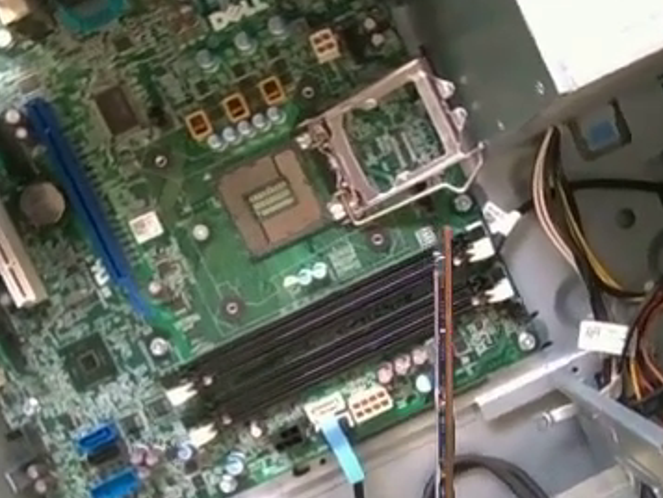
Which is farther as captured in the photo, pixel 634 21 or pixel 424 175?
pixel 424 175

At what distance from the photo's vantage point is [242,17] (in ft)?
1.154

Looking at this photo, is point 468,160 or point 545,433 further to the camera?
point 545,433

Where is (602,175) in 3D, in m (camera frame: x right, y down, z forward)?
(0.132, -0.036, 0.352)

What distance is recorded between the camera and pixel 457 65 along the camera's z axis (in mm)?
302

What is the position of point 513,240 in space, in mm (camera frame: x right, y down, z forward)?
(89, -4, 353)

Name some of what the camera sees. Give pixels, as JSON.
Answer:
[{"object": "ram", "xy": [444, 381]}]

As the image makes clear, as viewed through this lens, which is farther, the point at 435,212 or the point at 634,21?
the point at 435,212

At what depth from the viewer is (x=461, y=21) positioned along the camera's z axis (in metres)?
0.270

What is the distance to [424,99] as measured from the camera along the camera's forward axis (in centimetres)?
32.5

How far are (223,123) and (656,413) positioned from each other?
238 mm

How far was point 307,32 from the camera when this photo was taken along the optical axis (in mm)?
349

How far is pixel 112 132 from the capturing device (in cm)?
35.2

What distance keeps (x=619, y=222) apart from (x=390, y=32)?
0.142 metres

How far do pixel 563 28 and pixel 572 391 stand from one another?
15.7cm

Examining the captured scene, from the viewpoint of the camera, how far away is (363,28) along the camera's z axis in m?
0.348

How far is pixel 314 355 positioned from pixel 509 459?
113 mm

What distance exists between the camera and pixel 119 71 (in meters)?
0.354
